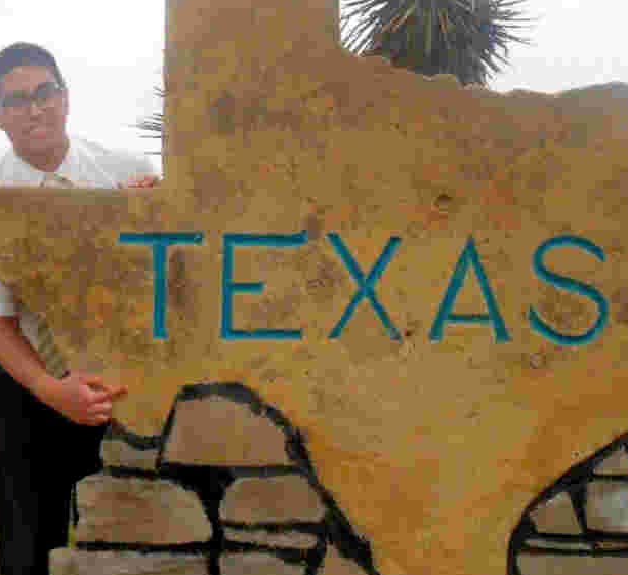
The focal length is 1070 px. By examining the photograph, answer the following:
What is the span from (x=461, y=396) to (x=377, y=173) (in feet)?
2.07

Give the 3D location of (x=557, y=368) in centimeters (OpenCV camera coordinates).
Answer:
(65, 22, 284)

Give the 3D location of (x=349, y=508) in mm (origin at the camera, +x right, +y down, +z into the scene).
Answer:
(95, 583, 2827)

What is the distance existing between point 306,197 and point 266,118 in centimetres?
24

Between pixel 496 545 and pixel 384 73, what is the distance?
4.22 ft

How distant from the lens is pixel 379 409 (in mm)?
2828

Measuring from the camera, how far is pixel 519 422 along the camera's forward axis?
284 centimetres

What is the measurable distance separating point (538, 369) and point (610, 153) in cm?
61

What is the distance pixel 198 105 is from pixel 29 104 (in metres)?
0.54

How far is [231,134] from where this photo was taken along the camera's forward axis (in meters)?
2.84

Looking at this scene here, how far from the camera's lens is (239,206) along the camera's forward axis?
283 cm

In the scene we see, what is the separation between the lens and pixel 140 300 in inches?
111

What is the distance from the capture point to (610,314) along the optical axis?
2845 millimetres

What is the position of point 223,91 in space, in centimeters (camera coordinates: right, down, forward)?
(-24, -52, 285)

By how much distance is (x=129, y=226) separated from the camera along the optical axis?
2.83 metres

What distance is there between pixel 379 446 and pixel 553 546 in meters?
0.53

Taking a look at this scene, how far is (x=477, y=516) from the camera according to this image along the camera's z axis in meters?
2.84

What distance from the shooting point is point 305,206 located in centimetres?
283
